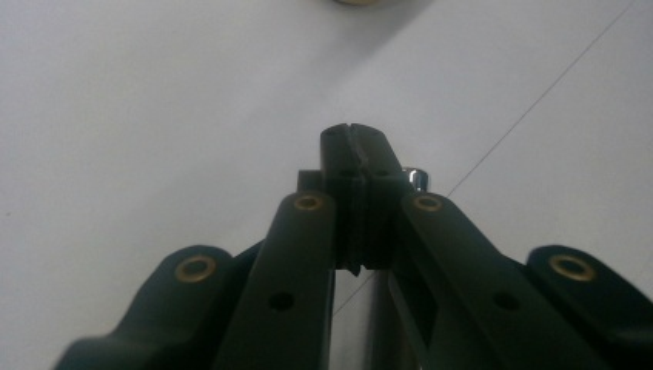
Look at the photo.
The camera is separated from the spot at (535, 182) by 16.6cm.
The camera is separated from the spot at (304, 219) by 7.4cm.
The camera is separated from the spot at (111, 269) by 13.2cm.
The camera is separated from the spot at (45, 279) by 12.8cm.
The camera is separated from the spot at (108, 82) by 14.9cm.
